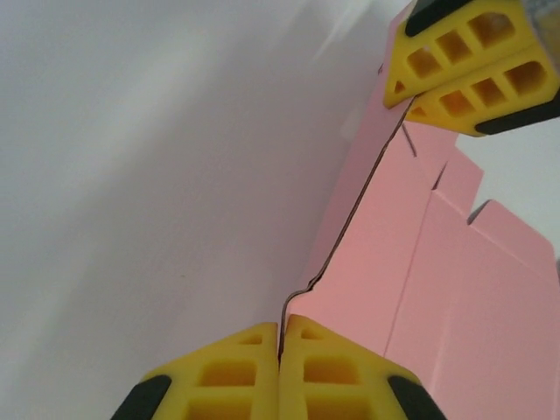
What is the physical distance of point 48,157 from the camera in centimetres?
18.5

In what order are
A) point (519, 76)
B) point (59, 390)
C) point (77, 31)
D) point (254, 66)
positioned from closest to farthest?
point (519, 76) → point (59, 390) → point (77, 31) → point (254, 66)

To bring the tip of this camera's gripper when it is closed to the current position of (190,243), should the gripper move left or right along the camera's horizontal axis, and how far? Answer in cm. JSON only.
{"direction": "left", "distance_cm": 5.3}

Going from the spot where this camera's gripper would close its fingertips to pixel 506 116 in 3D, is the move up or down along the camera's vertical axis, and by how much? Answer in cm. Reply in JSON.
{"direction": "up", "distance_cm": 6.8}

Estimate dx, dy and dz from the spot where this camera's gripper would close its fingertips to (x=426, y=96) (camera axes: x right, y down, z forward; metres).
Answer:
(0.058, -0.080, 0.044)

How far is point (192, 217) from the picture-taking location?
0.675 feet

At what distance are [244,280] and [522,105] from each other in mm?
161

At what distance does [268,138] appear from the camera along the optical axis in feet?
0.749

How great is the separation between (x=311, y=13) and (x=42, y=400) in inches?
11.50

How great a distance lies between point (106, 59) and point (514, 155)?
321 millimetres

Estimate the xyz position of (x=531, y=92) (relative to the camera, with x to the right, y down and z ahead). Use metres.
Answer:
(0.084, -0.039, 0.112)

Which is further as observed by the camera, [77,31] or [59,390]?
[77,31]

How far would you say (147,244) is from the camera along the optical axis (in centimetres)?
19.5

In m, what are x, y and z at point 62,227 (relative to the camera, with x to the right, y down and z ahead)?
(-0.115, 0.010, 0.183)

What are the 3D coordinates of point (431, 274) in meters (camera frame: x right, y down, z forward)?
(0.106, 0.044, 0.233)

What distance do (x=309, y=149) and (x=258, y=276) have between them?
9.3cm

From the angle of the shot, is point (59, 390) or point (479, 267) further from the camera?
point (479, 267)

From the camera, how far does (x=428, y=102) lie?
0.455 feet

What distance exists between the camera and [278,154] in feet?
0.752

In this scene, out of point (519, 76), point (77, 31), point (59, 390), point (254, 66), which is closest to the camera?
point (519, 76)

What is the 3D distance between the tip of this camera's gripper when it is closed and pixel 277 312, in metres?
0.125

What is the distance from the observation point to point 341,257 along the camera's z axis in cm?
20.6

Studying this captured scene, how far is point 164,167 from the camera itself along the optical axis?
8.04 inches

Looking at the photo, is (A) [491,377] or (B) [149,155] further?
(A) [491,377]

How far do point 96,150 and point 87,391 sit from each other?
129mm

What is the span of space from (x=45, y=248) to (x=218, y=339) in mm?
106

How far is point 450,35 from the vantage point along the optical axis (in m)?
0.117
